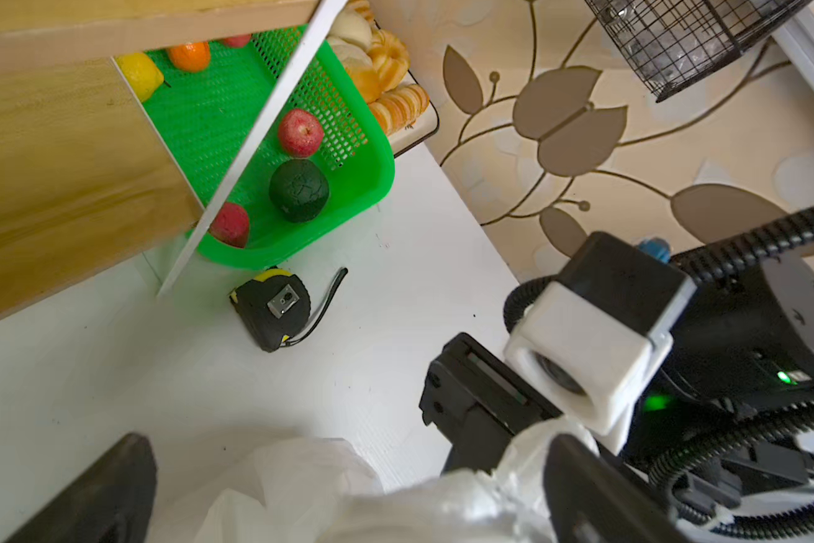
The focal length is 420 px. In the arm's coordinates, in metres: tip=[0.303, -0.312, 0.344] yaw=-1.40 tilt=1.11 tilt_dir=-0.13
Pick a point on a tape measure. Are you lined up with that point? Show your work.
Tape measure: at (272, 301)
Spot straight below the gripper: (140, 494)
Gap right in the image: about 0.079 m
Gap up in the image: about 0.154 m
Image right, in the arm's axes = (cos(yaw), sin(yaw)) = (cos(-1.40), sin(-1.40)) = (0.170, -0.985)
Image up, in the arm's axes = (-sin(yaw), cos(yaw)) = (0.985, 0.170)
Move = gap right * image right + gap up * image up = 0.079 * (0.170, -0.985) + 0.154 * (0.985, 0.170) = (0.165, -0.052) m
Goal = tip + move = (0.303, -0.312) + (0.165, -0.052) = (0.468, -0.364) m
Distance to move = sqrt(0.165^2 + (-0.052)^2) = 0.173 m
Lined up (within 0.02 m)? 0.173 >= 0.02, so no
